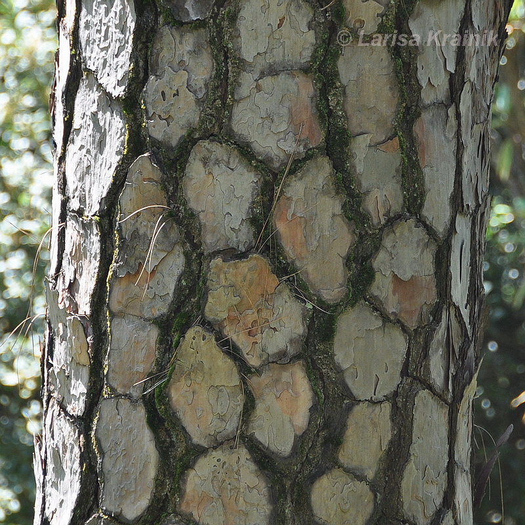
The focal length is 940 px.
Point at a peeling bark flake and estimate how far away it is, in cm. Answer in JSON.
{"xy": [146, 247], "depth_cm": 98.4}
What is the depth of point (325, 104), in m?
0.981
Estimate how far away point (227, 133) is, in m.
0.972
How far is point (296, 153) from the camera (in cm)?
97.6
